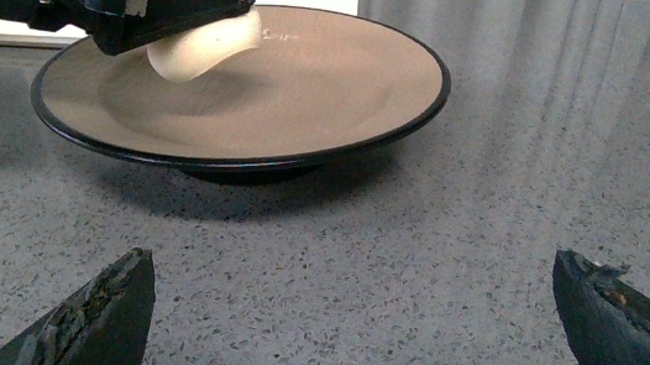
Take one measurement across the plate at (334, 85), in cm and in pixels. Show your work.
Physical size ≈ 20.3 cm
Edge pixels: (42, 118), (444, 65)
Size in the image = sqrt((444 - 42)^2 + (118 - 65)^2) = 405 px
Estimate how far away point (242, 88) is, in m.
0.314
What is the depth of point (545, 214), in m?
0.239
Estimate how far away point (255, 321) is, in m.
0.180
